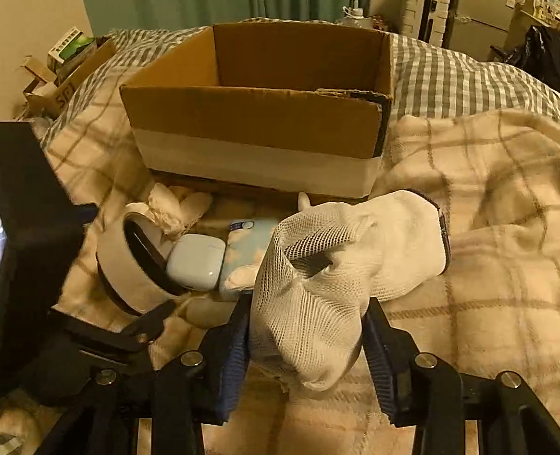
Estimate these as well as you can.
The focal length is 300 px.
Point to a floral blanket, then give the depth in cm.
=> no floral blanket visible
